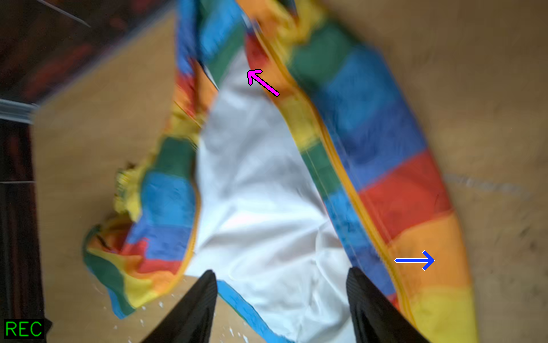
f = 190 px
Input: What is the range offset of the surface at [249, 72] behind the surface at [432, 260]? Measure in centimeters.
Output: roughly 5.9 centimetres
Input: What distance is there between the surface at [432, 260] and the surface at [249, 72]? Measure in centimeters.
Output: roughly 27.3 centimetres
